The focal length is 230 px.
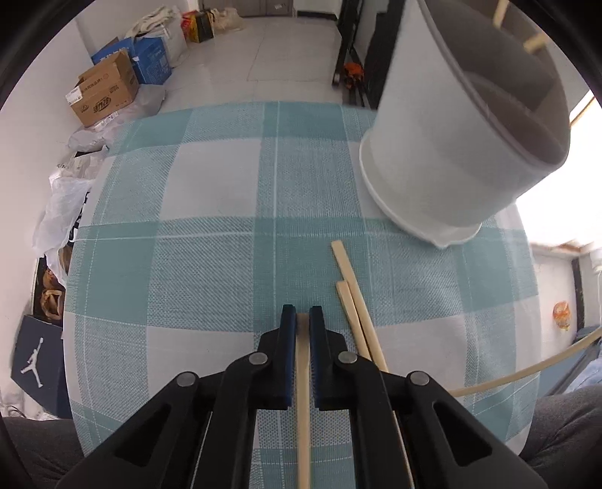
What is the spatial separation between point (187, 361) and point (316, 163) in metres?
0.161

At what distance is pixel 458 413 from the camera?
4.4 cm

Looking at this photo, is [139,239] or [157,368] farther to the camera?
[139,239]

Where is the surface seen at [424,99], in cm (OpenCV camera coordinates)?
(5.2, -6.6, 7.1)

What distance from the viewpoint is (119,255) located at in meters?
0.129

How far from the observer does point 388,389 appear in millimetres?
67

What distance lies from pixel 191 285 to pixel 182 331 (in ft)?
0.095

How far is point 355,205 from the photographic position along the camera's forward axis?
6.12 inches

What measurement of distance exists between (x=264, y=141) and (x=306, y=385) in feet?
0.572

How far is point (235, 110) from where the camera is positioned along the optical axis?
0.177 metres

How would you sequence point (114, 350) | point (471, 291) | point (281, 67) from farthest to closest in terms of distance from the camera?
1. point (281, 67)
2. point (471, 291)
3. point (114, 350)

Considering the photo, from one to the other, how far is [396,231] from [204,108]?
205 mm

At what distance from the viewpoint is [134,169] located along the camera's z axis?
0.493 feet

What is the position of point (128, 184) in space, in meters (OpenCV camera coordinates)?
(-0.142, -0.060, 0.146)

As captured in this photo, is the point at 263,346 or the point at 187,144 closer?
the point at 263,346

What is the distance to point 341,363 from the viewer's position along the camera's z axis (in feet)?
0.241

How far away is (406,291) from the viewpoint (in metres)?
0.139

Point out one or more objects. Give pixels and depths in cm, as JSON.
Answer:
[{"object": "desk", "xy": [211, 263], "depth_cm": 13.5}]
